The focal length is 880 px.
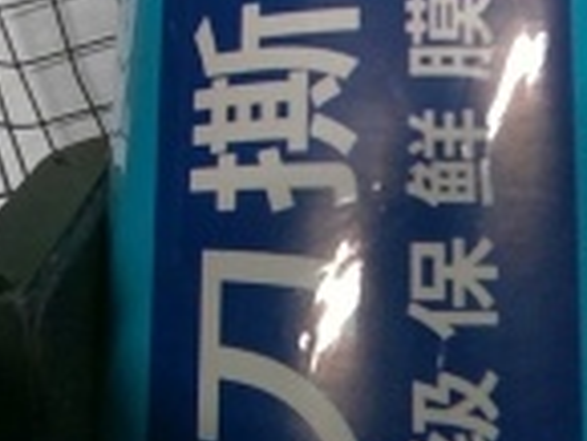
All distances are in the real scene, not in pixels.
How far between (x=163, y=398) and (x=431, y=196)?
26 mm

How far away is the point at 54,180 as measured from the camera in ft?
0.287

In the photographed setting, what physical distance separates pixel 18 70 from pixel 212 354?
0.139 m

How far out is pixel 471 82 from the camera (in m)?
0.063

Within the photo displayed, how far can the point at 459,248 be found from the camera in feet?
0.205

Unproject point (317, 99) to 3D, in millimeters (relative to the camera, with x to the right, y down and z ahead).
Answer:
(2, -9, 65)

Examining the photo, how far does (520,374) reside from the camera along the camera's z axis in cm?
6.2

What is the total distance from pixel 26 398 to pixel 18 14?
0.451ft

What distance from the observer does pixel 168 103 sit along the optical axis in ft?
0.229

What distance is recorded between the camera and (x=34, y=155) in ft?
0.627

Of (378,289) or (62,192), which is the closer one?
(378,289)

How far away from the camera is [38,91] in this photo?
7.50 inches

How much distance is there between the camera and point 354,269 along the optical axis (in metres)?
0.064

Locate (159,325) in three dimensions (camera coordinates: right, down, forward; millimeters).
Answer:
(-11, 8, 71)

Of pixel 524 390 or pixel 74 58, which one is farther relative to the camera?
pixel 74 58

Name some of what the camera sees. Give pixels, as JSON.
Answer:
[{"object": "blue cling-film box", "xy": [423, 143]}]

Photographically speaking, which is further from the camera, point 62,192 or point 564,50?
point 62,192
